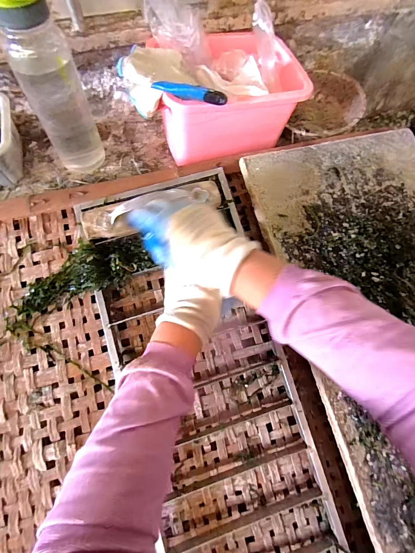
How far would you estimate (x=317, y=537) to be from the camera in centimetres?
39.0

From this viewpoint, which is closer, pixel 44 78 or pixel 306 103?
pixel 44 78

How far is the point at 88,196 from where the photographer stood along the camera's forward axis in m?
0.456

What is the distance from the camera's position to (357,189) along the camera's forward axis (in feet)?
1.555

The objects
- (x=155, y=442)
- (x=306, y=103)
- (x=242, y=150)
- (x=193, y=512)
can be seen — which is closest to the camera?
(x=155, y=442)

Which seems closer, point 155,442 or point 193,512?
point 155,442

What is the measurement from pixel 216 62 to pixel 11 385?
642 mm

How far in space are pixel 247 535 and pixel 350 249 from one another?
0.451m

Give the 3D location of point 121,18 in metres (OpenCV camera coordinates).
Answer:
(-0.160, -0.480, 0.505)

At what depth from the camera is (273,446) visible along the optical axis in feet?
1.347

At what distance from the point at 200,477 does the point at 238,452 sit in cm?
6.6

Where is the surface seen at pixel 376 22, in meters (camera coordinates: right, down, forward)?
(0.378, -0.569, 0.610)

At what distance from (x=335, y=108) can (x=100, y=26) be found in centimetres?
55.4

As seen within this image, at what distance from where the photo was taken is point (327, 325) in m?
0.249

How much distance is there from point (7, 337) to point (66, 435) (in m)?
0.169

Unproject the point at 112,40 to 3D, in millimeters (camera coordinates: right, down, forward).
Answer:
(-171, -425, 489)

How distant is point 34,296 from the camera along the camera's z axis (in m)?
0.413

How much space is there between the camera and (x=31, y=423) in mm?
388

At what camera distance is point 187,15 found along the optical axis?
438 mm

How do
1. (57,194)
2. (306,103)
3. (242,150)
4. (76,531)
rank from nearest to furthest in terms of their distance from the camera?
(76,531) < (57,194) < (242,150) < (306,103)

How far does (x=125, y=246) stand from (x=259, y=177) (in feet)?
0.814

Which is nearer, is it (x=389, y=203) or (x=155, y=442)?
(x=155, y=442)

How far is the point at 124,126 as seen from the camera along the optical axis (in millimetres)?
625
